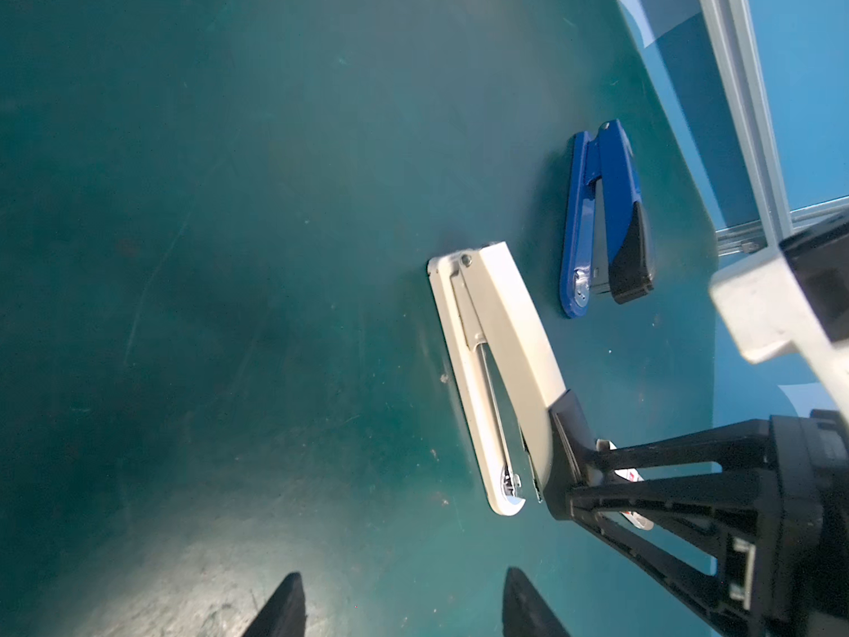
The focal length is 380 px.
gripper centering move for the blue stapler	153 millimeters right; 39 millimeters up
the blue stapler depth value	276 millimeters
